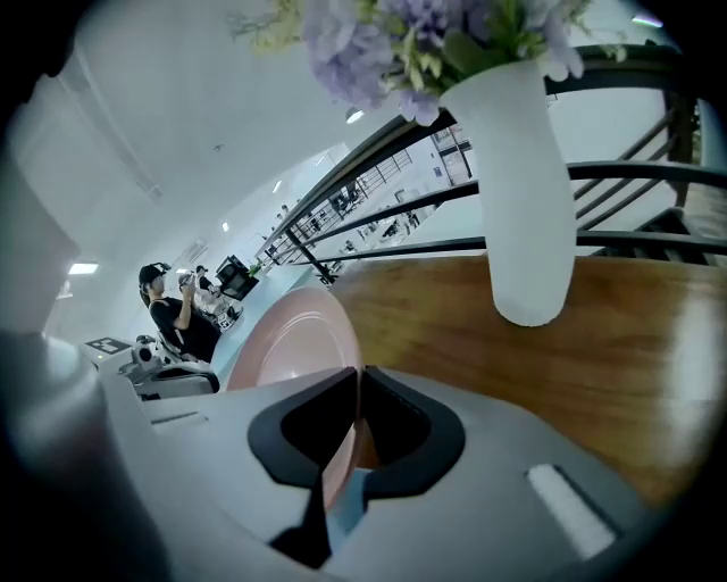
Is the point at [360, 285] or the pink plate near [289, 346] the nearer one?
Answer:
the pink plate near [289, 346]
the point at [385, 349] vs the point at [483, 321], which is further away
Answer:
the point at [385, 349]
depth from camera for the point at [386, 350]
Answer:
25.7 centimetres
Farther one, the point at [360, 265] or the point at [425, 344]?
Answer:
the point at [360, 265]
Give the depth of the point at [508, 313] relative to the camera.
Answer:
16.9 centimetres
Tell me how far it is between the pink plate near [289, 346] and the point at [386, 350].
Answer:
14.6 centimetres
